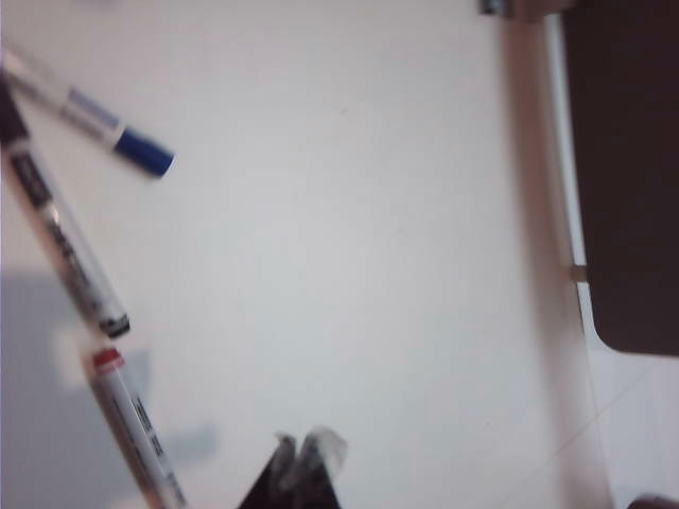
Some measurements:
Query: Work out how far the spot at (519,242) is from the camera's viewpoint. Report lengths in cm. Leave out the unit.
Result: 57.4
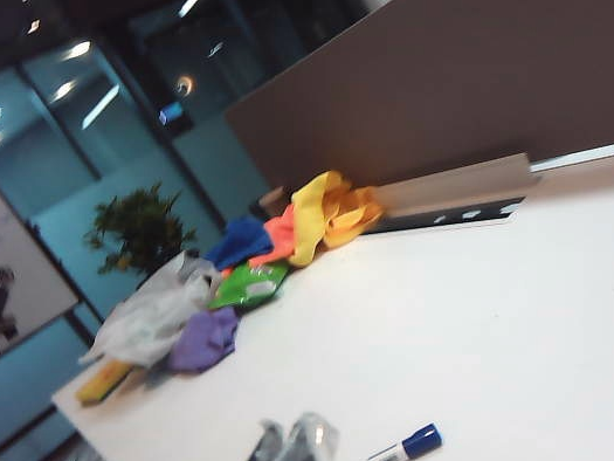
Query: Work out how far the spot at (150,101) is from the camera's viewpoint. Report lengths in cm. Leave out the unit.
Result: 377.2
